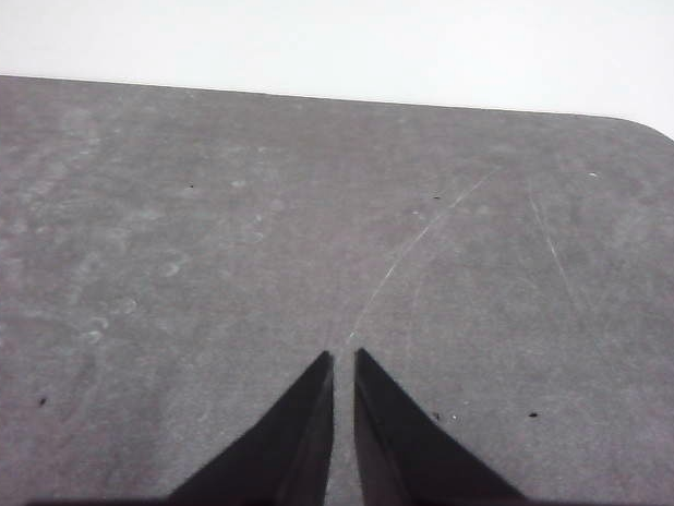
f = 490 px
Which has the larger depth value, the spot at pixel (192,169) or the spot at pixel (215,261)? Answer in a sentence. Of the spot at pixel (192,169) and the spot at pixel (215,261), the one farther from the camera is the spot at pixel (192,169).
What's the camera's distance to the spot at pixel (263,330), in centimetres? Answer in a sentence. From where the picture was taken, the spot at pixel (263,330) is about 29.7 centimetres away.
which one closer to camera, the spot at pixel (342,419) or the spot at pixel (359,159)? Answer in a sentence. Comparing how far the spot at pixel (342,419) and the spot at pixel (359,159) are from the camera, the nearer is the spot at pixel (342,419).
